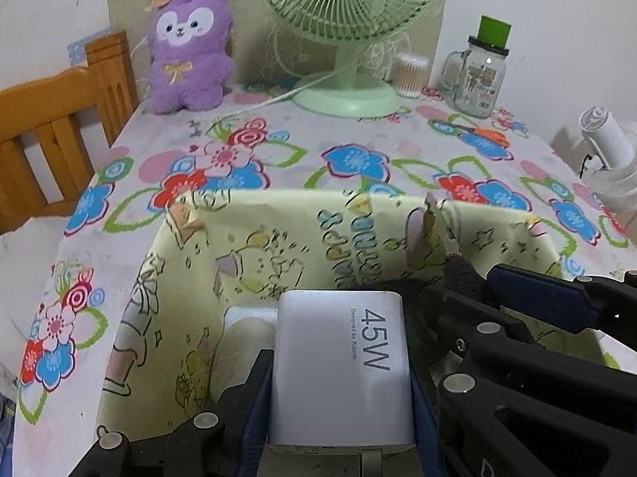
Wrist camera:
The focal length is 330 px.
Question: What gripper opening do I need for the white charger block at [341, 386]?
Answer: It's about 4.3 centimetres across.

